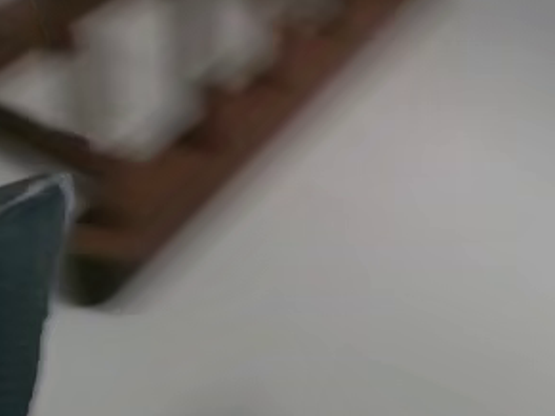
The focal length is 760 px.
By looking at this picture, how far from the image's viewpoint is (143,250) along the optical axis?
19.7cm

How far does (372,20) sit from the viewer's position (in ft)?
0.906

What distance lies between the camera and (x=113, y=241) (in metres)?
0.188

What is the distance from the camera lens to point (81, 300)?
0.623 feet

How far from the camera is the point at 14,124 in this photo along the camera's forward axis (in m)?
0.225

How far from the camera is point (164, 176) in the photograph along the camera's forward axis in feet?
0.667

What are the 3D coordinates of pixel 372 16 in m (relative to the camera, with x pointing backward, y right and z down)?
(-0.275, 0.035, -0.071)

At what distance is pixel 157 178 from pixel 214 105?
0.112 ft

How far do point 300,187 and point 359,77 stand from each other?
6.2 cm

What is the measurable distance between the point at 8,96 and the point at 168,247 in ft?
0.279

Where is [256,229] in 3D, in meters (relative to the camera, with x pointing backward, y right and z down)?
(-0.212, -0.006, 0.006)

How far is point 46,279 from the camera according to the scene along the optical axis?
0.306 feet

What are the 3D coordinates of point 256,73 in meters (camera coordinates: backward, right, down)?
(-0.236, -0.007, -0.043)

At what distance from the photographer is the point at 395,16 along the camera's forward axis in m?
0.291

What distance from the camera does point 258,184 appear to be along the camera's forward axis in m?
0.225
